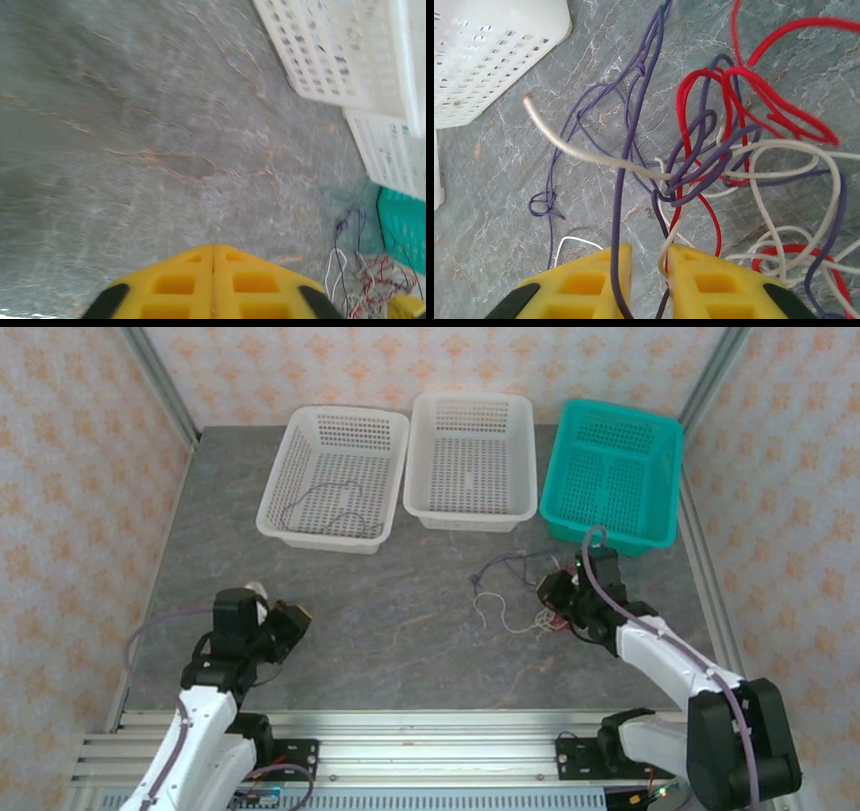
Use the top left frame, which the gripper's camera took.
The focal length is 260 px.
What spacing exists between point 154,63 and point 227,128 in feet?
0.243

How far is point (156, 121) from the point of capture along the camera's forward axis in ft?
0.522

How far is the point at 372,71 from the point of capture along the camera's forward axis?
6.96 inches

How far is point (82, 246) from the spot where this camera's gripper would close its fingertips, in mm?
78

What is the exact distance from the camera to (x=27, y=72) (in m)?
0.113

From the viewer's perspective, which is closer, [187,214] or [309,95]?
[187,214]

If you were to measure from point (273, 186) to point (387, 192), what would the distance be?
38.3 cm

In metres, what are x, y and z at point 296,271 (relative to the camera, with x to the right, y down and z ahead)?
(0.100, 0.128, 0.299)

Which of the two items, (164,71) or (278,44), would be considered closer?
(164,71)

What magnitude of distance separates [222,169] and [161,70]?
85 millimetres

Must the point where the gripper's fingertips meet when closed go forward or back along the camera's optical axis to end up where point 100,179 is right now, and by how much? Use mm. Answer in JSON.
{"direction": "forward", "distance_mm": 44}

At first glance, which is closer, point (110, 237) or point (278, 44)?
point (110, 237)

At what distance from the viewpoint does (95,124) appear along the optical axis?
134mm

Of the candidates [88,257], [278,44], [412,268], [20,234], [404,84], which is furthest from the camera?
[412,268]

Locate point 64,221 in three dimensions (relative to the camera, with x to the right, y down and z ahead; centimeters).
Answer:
(-7.1, 3.0, 12.7)

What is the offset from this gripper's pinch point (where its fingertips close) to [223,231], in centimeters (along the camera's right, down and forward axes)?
(1.0, 2.2, 11.4)

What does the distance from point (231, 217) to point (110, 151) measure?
0.372ft

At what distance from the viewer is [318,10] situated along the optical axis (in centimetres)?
17.1

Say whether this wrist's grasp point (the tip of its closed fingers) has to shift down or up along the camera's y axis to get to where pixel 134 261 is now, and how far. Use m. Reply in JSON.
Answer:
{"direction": "down", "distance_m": 0.026}

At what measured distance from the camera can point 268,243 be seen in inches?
9.97

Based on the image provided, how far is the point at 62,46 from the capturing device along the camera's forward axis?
0.398 feet

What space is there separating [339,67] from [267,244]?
16.7cm

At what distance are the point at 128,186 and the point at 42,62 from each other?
0.074m

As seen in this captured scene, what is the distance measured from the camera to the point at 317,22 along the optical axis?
0.178 metres

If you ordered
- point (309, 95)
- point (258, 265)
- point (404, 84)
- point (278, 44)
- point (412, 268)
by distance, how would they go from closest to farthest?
point (258, 265), point (404, 84), point (278, 44), point (309, 95), point (412, 268)

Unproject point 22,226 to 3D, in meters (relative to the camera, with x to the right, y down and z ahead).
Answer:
(-0.083, 0.029, 0.115)

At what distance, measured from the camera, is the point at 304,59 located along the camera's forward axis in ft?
0.701
